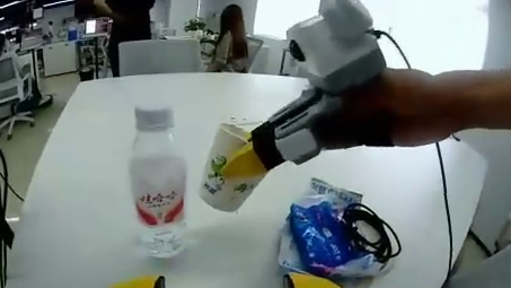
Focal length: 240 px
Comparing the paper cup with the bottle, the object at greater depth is the paper cup.
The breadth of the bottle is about 49mm.
